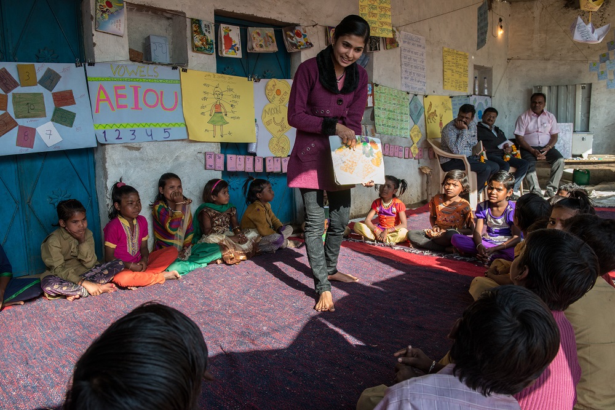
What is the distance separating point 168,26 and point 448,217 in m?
3.26

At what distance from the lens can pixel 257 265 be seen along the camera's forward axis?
12.8 ft

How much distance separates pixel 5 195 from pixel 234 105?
83.8 inches

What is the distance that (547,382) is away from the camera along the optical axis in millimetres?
1305

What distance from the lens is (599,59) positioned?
26.2ft

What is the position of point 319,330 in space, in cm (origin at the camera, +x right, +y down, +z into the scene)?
(7, 70, 256)

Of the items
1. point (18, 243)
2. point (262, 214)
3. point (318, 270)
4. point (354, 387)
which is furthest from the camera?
point (262, 214)

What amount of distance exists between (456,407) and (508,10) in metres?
10.0

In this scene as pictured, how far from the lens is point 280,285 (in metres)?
3.36

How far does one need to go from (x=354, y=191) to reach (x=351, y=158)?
328 centimetres

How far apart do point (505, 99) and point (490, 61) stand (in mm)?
1064

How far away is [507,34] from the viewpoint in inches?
368

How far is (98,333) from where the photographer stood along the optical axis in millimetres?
2611

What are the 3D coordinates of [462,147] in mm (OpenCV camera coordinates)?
(2122, -782, 6262)

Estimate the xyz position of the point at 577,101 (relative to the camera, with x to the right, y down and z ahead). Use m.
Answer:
(5.41, -2.08, 9.16)

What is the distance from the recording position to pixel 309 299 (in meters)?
3.04

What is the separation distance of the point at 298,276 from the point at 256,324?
932mm

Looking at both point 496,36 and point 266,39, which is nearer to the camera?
point 266,39

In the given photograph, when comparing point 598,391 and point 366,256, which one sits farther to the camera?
point 366,256

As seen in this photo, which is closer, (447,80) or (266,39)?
(266,39)

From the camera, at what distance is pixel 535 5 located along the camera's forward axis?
30.6ft

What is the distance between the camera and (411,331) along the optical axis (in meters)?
2.57

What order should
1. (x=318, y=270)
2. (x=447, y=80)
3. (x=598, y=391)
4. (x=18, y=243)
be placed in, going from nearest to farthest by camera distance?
(x=598, y=391), (x=318, y=270), (x=18, y=243), (x=447, y=80)
